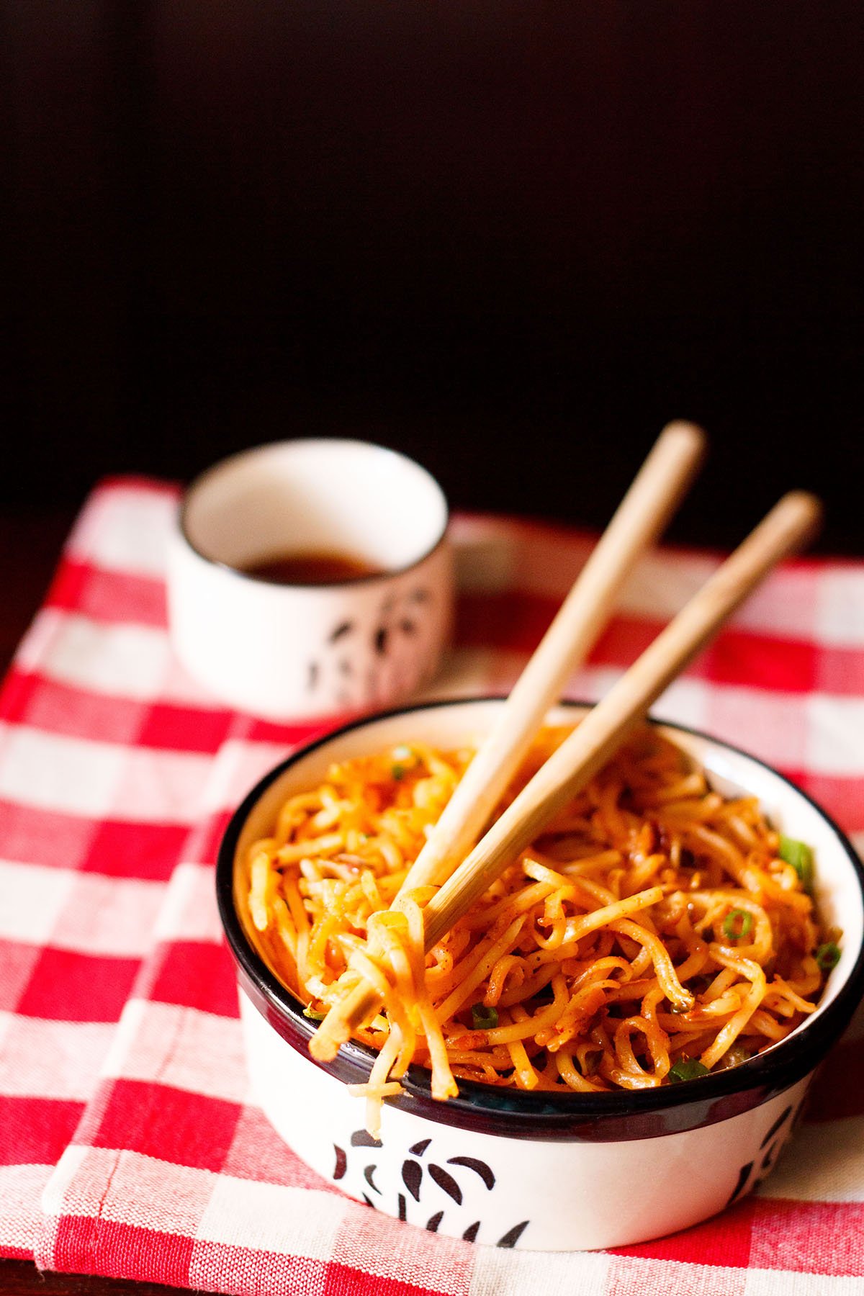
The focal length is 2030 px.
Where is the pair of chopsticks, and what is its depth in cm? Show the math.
Position in the image: (600, 723)
Edges: (320, 1060), (786, 495)
Size in the image = sqrt((786 - 320)**2 + (1060 - 495)**2) = 732 px
True size ~ 16.6 cm
Depth = focal length * true size / size in the image = 2030 * 16.6 / 732 = 46.0 cm
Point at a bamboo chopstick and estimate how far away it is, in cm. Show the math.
Position in the image: (538, 686)
Edges: (320, 1059), (693, 427)
Size in the image = sqrt((693 - 320)**2 + (1059 - 427)**2) = 734 px
True size ~ 17.1 cm
Depth = focal length * true size / size in the image = 2030 * 17.1 / 734 = 47.3 cm
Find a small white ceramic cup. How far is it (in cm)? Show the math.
Position in the image: (314, 618)
Edges: (171, 634), (446, 525)
Size in the image = sqrt((446 - 171)**2 + (634 - 525)**2) = 296 px
True size ~ 7.9 cm
Depth = focal length * true size / size in the image = 2030 * 7.9 / 296 = 54.2 cm
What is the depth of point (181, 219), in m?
0.68
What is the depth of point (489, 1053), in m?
0.40
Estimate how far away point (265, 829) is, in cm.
45.9
